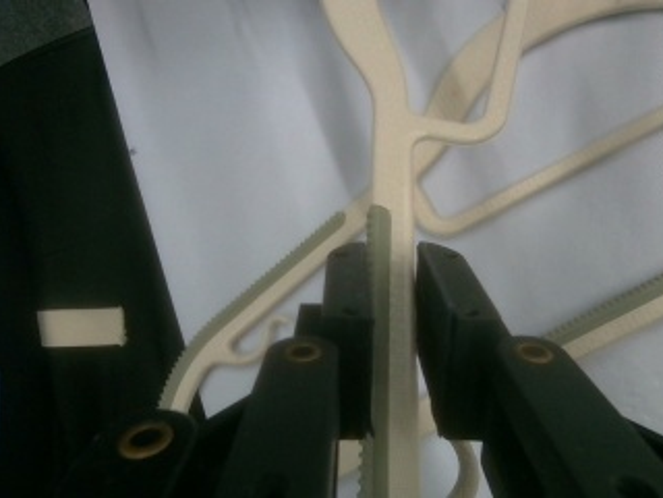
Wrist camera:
Which object has the greater depth, point x=645, y=297 or point x=330, y=86?
(a) point x=330, y=86
(b) point x=645, y=297
Answer: (a) point x=330, y=86
At what distance from the camera does point x=187, y=360 appear?
(a) 0.265 meters
(b) 0.121 meters
(c) 0.179 meters
Answer: (c) 0.179 meters
Ranking point x=92, y=133 and point x=251, y=30 by distance from the camera, which comes out farther?
(a) point x=251, y=30
(b) point x=92, y=133
Answer: (b) point x=92, y=133
